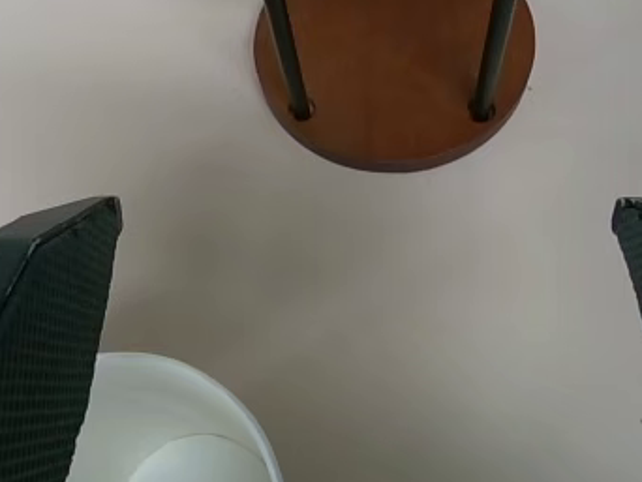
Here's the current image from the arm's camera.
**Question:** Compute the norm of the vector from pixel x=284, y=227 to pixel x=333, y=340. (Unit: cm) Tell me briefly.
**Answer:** Just about 4.4 cm.

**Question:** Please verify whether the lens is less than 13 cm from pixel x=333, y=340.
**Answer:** No.

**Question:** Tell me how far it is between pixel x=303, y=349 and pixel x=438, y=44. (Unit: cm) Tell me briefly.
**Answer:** It comes to 11.8 cm.

